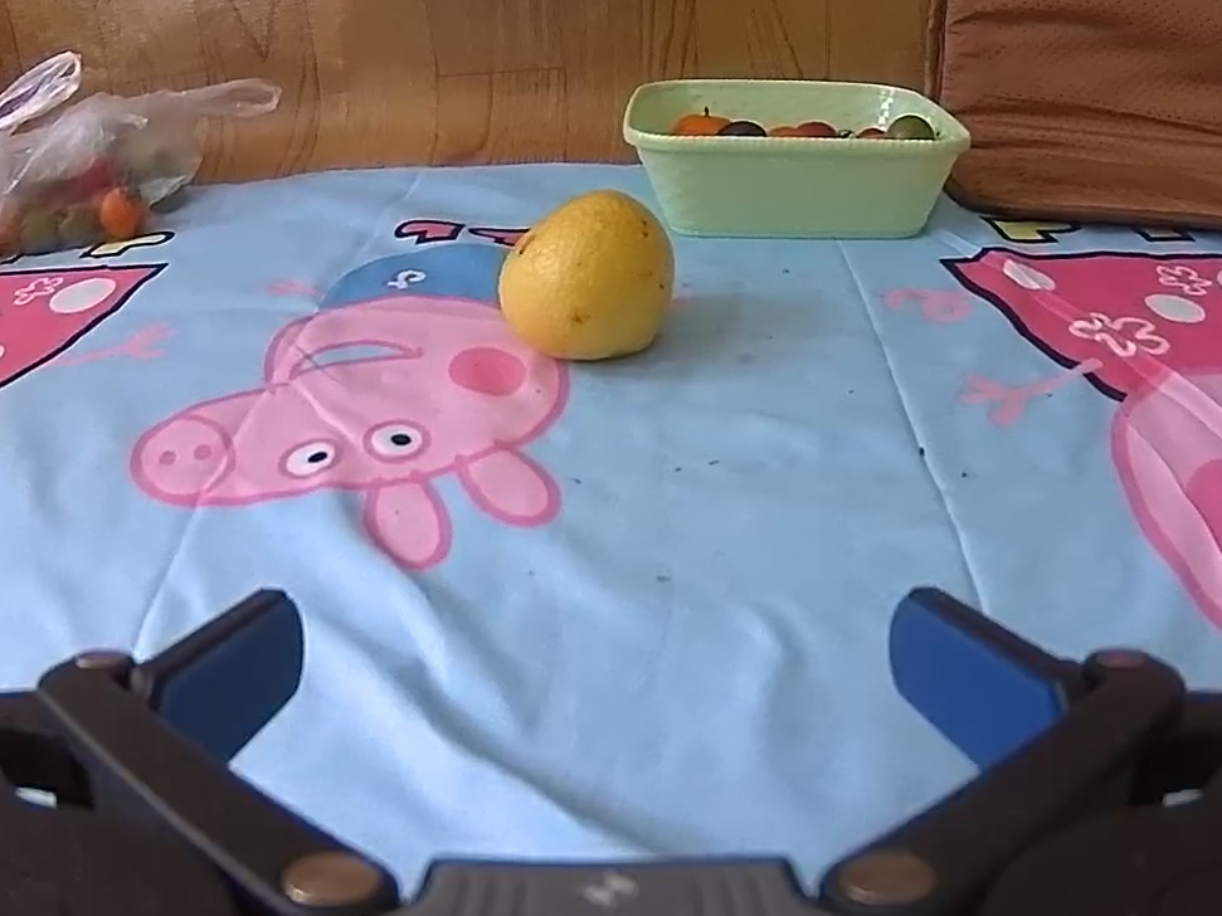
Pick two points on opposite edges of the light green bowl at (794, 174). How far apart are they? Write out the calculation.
Actual size ≈ 15.3 cm
Edge pixels: (636, 156), (956, 161)
Size in the image = √((956 − 636)² + (161 − 156)²) = 320 px
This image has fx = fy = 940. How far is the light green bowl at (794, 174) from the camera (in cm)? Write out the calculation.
Distance from the camera = focal length × actual size ÷ size in the image = 940 × 15.3 ÷ 320 = 44.9 cm
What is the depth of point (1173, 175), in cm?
51.1
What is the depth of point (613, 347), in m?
0.337
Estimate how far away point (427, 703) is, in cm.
21.7
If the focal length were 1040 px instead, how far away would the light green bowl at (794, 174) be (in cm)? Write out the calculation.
Distance from the camera = focal length × actual size ÷ size in the image = 1040 × 15.3 ÷ 320 = 49.7 cm
